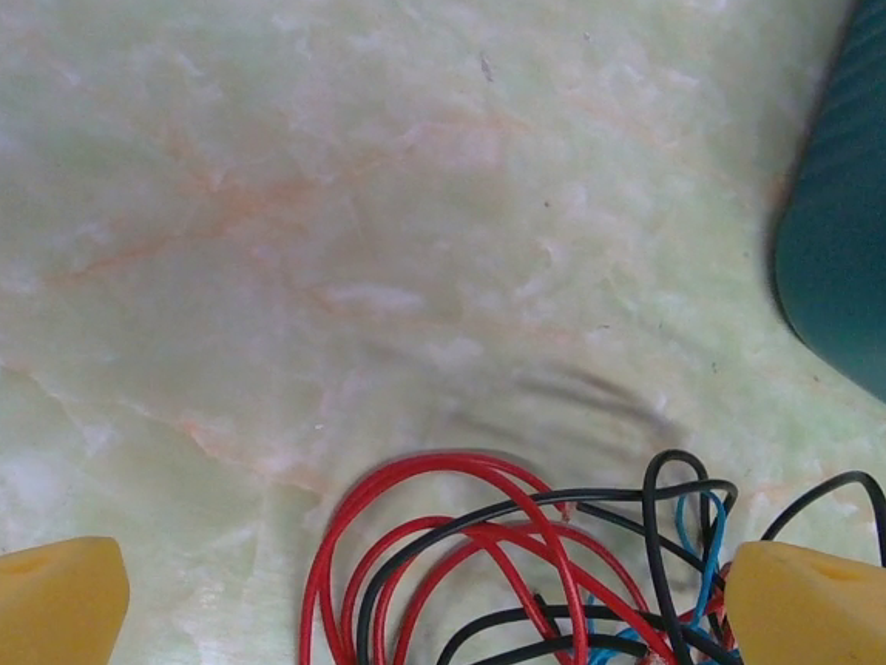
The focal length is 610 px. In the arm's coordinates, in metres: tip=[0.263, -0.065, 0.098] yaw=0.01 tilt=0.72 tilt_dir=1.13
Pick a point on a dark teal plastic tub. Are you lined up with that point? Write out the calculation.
Dark teal plastic tub: at (845, 232)
Spot straight below the gripper: (321, 479)
Gap right in the image: about 0.167 m
Gap up in the image: about 0.081 m
Image right, in the arm's axes = (cos(yaw), sin(yaw)) = (cos(0.01), sin(0.01)) = (1.000, 0.010)
Image up, in the arm's axes = (-sin(yaw), cos(yaw)) = (-0.010, 1.000)
Move = gap right * image right + gap up * image up = 0.167 * (1.000, 0.010) + 0.081 * (-0.010, 1.000) = (0.166, 0.083) m
New position = tip + move = (0.263, -0.065) + (0.166, 0.083) = (0.429, 0.018) m
Length of the move = sqrt(0.166^2 + 0.083^2) = 0.186 m
Lined up (within 0.02 m)? 0.186 >= 0.02, so no
